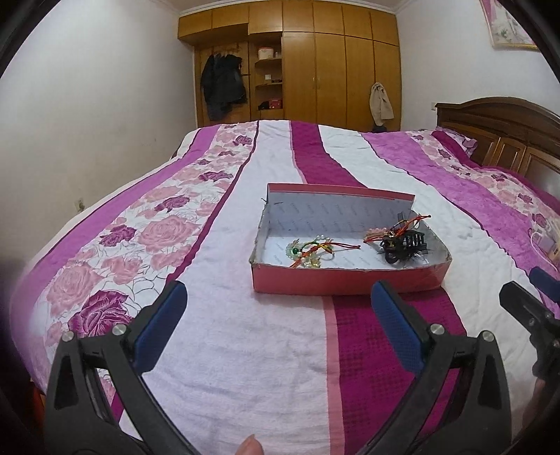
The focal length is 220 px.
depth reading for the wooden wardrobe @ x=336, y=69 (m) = 2.08
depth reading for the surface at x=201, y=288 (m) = 0.26
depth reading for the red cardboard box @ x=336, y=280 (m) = 0.23
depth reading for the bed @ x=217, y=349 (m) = 0.18
